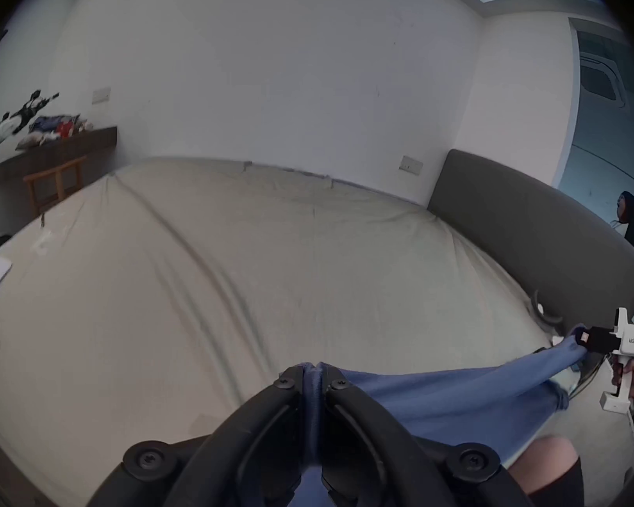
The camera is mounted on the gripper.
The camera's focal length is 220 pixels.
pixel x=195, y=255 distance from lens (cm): 39.5
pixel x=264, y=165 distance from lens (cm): 126.7
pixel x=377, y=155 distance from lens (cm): 132.4
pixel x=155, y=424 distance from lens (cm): 14.1
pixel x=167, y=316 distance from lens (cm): 26.2
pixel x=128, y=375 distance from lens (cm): 17.1
